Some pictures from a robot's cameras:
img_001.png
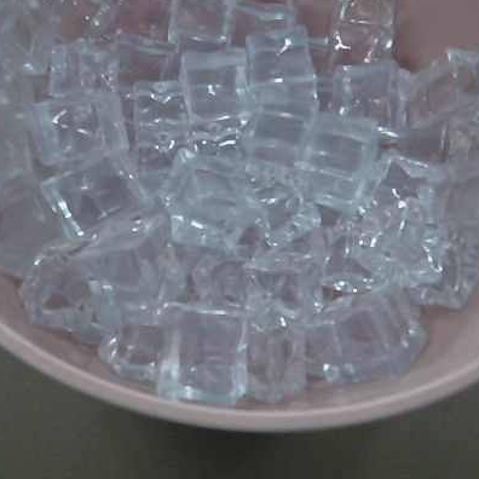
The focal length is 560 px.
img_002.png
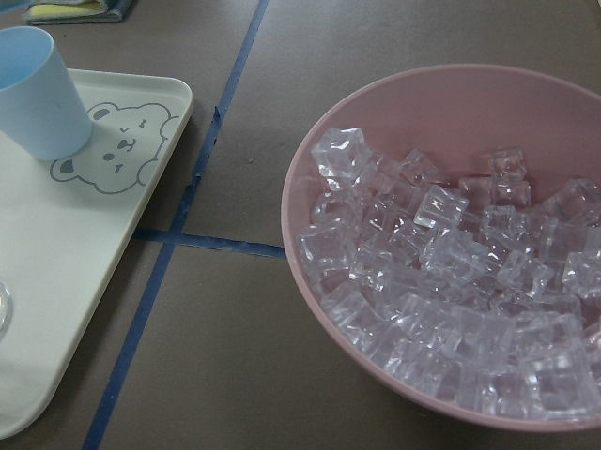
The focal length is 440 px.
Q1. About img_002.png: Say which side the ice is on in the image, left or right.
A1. right

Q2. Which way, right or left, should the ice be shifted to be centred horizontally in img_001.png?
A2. right

